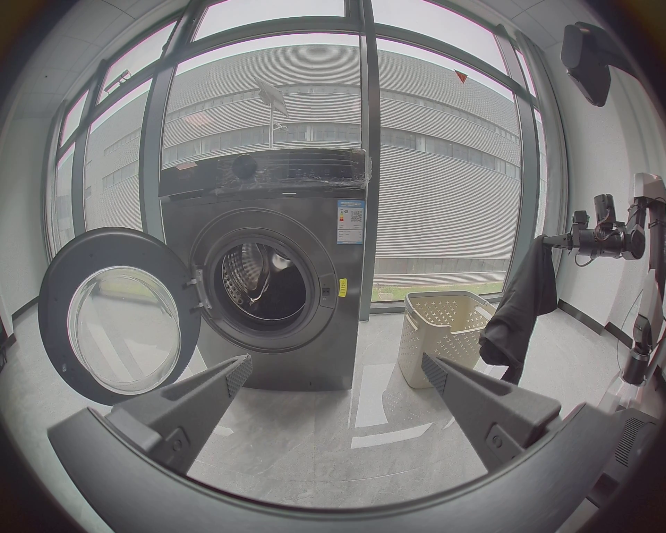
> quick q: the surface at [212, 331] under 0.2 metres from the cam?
No.
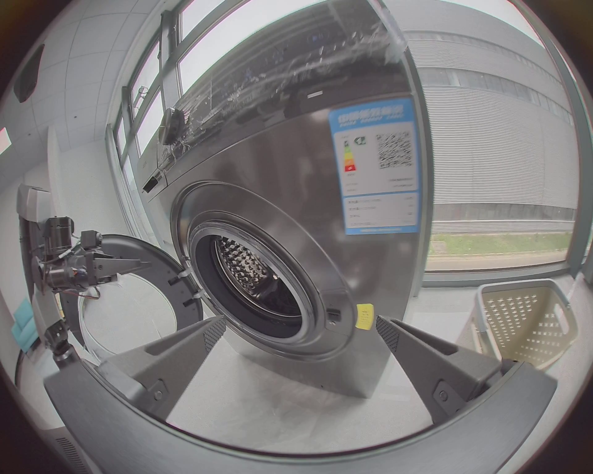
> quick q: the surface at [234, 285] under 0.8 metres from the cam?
Yes.
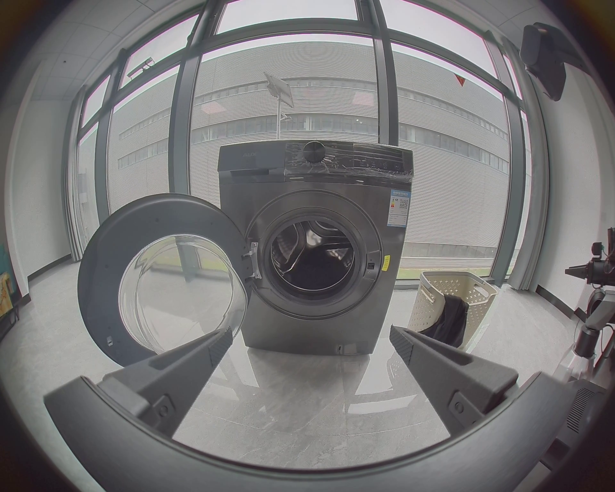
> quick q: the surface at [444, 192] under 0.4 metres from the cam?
No.
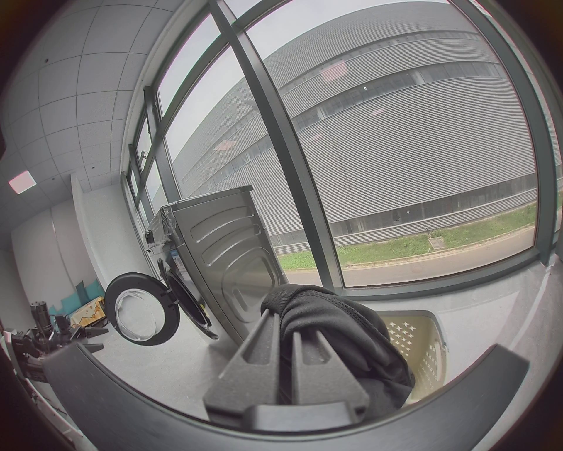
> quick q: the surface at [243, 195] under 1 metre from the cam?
Yes.
